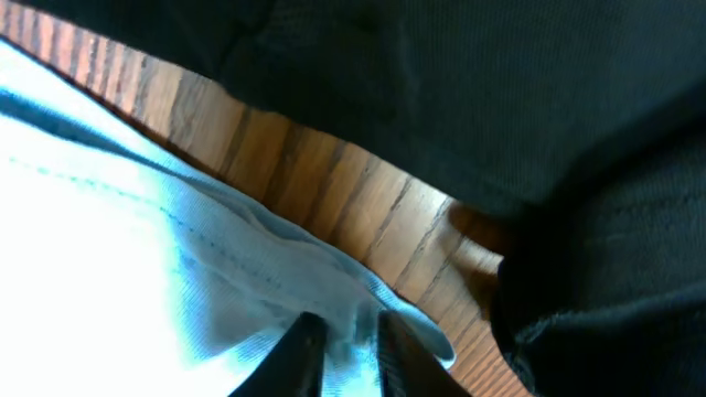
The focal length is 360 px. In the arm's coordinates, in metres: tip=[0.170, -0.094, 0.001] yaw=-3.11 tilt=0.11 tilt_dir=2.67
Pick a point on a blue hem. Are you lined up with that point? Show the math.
Blue hem: at (254, 265)
Where the gripper would land: (349, 328)
Gap right in the picture ≈ -0.022 m
Gap up in the picture ≈ 0.020 m
Picture right, in the arm's axes = (cos(yaw), sin(yaw)) = (cos(-3.11), sin(-3.11)) = (-1.000, -0.032)
Picture up, in the arm's axes = (-sin(yaw), cos(yaw)) = (0.032, -1.000)
Move = gap right × picture right + gap up × picture up = -0.022 × (-1.000, -0.032) + 0.020 × (0.032, -1.000) = (0.023, -0.019) m
Goal = tip + move = (0.170, -0.094) + (0.023, -0.019) = (0.193, -0.113) m
Distance to move = √(0.023² + (-0.019)²) = 0.030 m
Lined up (within 0.02 m)? 0.030 ≥ 0.02, so no
